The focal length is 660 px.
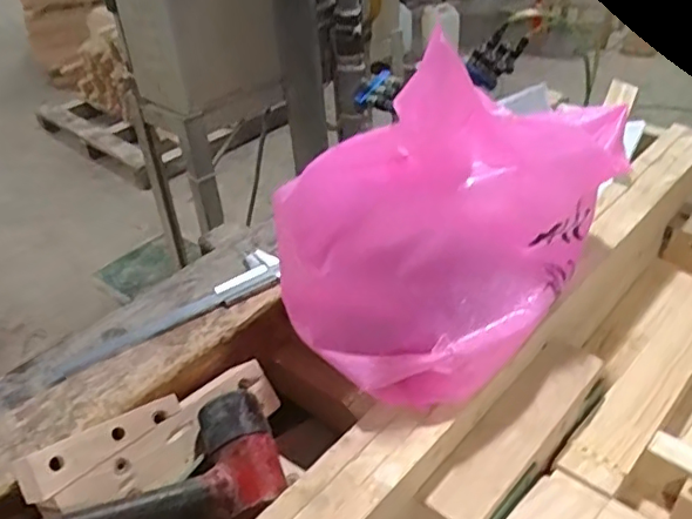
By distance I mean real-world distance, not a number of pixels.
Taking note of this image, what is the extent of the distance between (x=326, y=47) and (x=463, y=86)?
0.846 metres

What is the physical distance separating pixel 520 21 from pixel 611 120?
91.7 centimetres

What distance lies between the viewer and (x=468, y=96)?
1.633 feet

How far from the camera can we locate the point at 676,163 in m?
0.768

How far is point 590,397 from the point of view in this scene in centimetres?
57.4

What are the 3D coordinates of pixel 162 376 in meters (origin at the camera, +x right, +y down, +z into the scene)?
(-0.150, 0.095, 0.536)

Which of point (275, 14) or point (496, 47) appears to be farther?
point (496, 47)

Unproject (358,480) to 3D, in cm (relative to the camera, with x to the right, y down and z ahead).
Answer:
(0.8, 15.1, 44.8)

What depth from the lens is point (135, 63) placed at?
1159 mm

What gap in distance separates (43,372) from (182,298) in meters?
0.130

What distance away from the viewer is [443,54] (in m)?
0.444

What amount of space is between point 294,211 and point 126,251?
2230 mm

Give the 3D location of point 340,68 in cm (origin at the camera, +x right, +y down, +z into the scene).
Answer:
(-1.0, -36.9, 127.2)

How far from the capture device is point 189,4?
3.775 feet

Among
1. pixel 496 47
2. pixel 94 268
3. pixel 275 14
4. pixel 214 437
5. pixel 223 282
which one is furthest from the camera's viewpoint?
pixel 94 268

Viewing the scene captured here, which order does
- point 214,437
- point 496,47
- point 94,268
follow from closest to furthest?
point 214,437
point 496,47
point 94,268

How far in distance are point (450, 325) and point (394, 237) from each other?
0.266ft

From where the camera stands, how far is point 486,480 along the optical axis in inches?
19.01

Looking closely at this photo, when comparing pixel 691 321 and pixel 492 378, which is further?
pixel 691 321

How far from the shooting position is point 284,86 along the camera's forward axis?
132.1 cm

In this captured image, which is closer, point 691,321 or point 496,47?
point 691,321

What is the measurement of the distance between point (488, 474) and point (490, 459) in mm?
15

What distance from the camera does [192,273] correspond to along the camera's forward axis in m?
0.650
